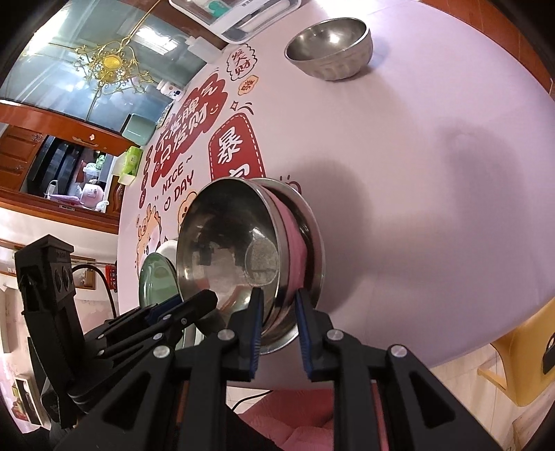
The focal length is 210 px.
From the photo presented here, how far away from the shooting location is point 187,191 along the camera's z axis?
1.162 feet

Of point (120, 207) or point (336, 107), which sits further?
point (120, 207)

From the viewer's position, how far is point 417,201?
0.471 ft

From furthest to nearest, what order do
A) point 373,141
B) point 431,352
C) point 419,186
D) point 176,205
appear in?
point 176,205 → point 373,141 → point 419,186 → point 431,352

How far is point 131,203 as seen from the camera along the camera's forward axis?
61.5 cm

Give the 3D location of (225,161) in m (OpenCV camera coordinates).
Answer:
(-0.080, -0.118, 0.300)

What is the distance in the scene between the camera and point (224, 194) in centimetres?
16.0

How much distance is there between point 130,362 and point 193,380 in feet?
0.212

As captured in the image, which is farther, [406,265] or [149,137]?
[149,137]

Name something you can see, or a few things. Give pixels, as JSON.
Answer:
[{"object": "yellow chair", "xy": [520, 364]}]

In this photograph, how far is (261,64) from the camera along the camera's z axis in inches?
12.27

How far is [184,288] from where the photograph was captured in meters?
0.175

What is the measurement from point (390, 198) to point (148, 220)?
51.6 centimetres

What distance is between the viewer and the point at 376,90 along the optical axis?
173 millimetres

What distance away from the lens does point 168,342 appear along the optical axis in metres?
0.107

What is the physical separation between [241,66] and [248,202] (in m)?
0.423

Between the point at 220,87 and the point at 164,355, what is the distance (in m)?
0.518

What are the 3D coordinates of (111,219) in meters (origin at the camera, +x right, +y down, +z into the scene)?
(-1.249, -0.146, 1.219)
